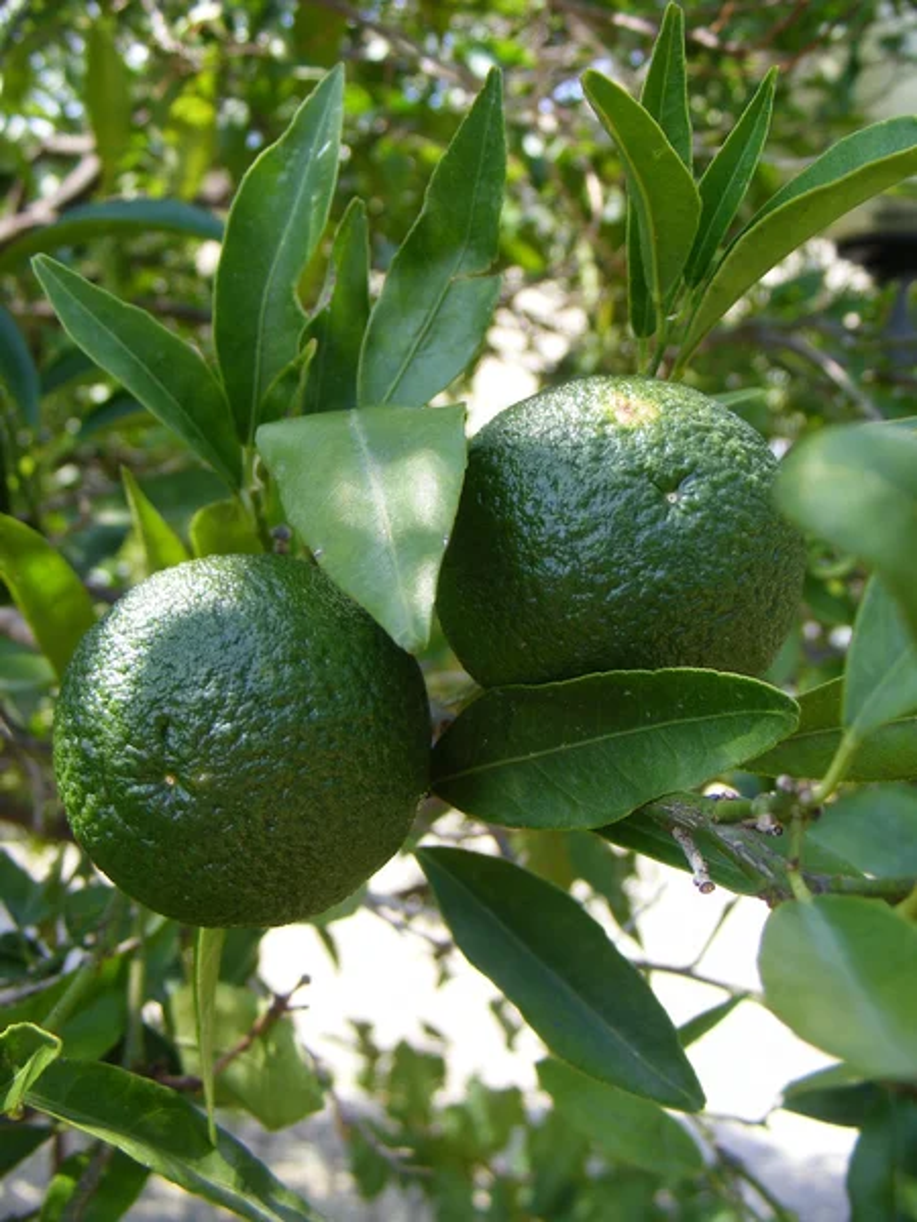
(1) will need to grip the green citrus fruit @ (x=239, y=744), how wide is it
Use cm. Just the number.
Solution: 5.7
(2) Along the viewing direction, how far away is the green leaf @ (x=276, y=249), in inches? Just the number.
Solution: 13.4
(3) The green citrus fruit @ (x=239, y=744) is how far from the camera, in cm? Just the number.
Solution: 27.8
